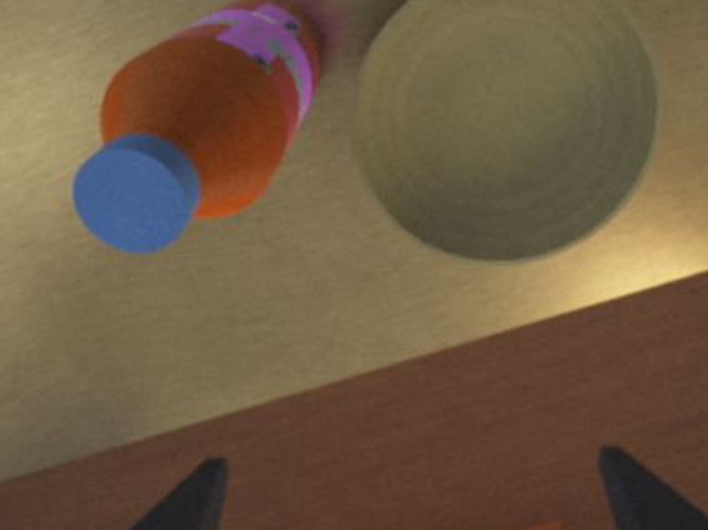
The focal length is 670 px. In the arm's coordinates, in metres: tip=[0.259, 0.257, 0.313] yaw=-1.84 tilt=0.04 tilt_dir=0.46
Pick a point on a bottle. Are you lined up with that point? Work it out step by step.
Bottle: at (199, 124)
Where the gripper would land: (410, 118)
Offset right in the picture ≈ -0.062 m
Offset up in the picture ≈ 0.042 m
Picture right, in the arm's axes = (cos(yaw), sin(yaw)) = (cos(-1.84), sin(-1.84)) = (-0.266, -0.964)
Picture up, in the arm's axes = (-sin(yaw), cos(yaw)) = (0.964, -0.266)
Move = offset right × picture right + offset up × picture up = -0.062 × (-0.266, -0.964) + 0.042 × (0.964, -0.266) = (0.057, 0.049) m
New position = tip + move = (0.259, 0.257) + (0.057, 0.049) = (0.316, 0.306) m
Distance to move = √(0.057² + 0.049²) = 0.075 m
Lined up (within 0.02 m)? 0.075 ≥ 0.02, so no
